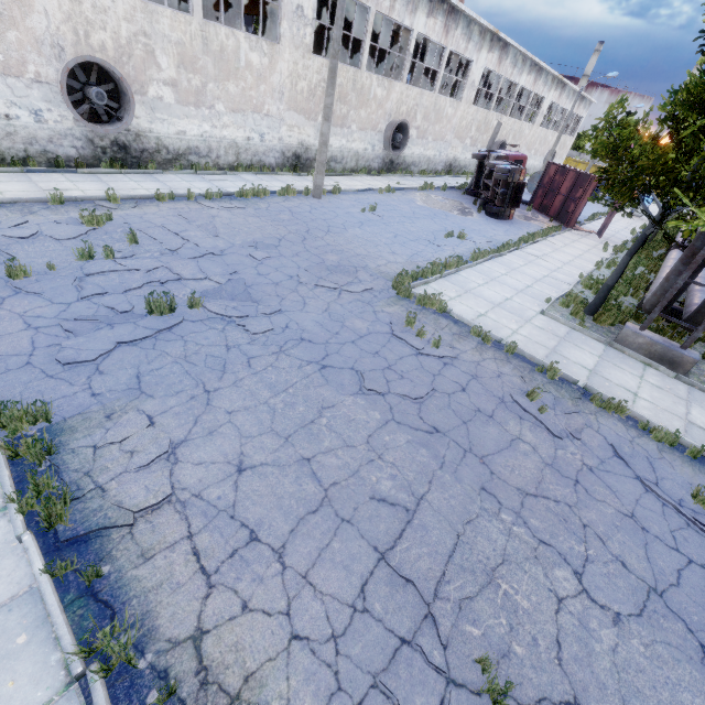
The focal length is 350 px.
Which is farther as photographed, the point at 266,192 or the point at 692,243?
the point at 266,192

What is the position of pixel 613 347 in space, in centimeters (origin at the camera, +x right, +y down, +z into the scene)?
(736, -14, 996)

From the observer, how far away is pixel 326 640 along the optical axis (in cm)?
343

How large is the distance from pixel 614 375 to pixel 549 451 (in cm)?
416

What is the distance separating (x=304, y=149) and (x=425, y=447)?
19.9 metres

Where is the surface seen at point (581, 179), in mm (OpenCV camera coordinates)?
(14418, -10943, 22234)

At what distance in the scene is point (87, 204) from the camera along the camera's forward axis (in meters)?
10.8

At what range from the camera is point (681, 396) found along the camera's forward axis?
8539mm

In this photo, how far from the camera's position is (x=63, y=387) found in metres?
5.20

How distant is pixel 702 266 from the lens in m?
8.92

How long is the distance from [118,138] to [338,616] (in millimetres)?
17502

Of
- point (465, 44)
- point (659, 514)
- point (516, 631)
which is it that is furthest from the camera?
point (465, 44)

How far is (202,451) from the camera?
189 inches

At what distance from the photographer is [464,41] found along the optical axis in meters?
24.9

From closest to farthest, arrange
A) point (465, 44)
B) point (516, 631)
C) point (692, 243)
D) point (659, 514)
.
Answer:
point (516, 631)
point (659, 514)
point (692, 243)
point (465, 44)

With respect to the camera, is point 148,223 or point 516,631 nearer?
point 516,631

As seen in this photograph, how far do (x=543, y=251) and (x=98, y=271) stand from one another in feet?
58.2

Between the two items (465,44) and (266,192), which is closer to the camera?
(266,192)

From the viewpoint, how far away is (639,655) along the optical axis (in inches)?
152

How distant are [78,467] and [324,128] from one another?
50.7 feet

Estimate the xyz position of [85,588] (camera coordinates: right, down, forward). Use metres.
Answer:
(-2.56, 2.27, 3.38)

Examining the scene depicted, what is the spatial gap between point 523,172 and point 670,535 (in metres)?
19.5

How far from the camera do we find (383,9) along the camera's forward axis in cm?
1909
